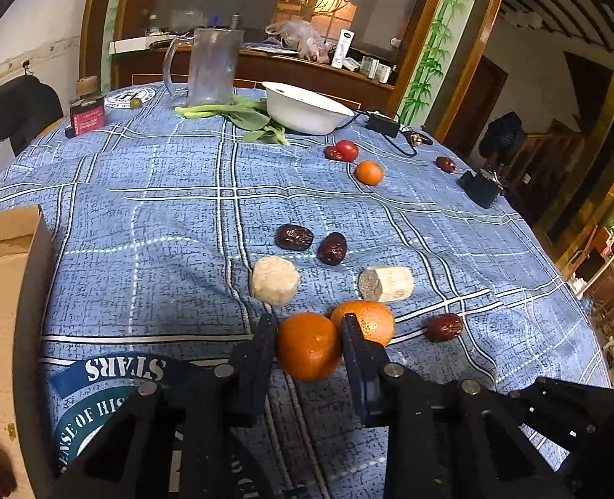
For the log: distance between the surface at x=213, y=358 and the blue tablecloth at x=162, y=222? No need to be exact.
About 10 cm.
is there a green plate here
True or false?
False.
